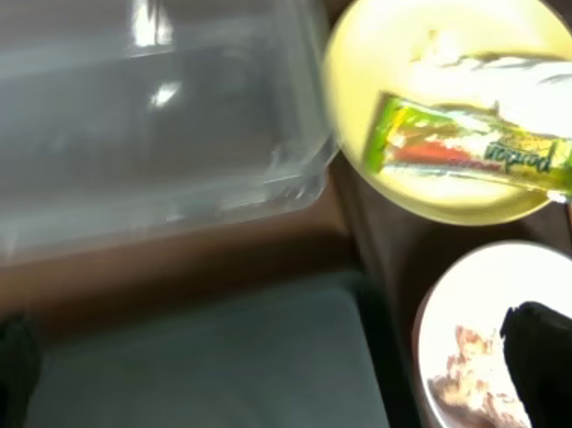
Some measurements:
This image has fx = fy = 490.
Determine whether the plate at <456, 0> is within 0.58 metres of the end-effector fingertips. Yes.
